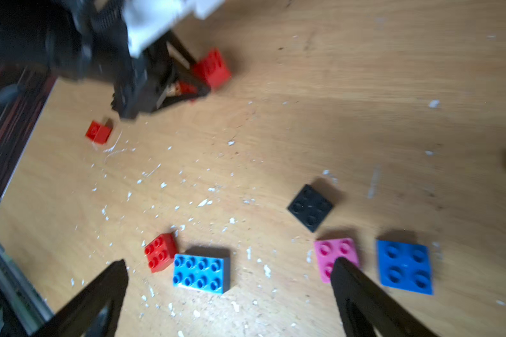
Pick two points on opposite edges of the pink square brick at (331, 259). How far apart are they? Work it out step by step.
Real size ≈ 3.4 cm
Endpoints: (317, 263), (357, 253)
Size in the image = √((357 − 317)² + (263 − 253)²) = 41 px
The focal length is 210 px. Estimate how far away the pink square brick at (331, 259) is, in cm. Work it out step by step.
Distance from the camera = focal length × real size / size in the image = 210 × 3.4 / 41 = 17.4 cm
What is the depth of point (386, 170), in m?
0.202
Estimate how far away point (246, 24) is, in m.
0.329
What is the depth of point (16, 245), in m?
0.441
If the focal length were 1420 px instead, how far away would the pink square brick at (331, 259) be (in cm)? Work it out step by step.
Distance from the camera = focal length × real size / size in the image = 1420 × 3.4 / 41 = 117.8 cm
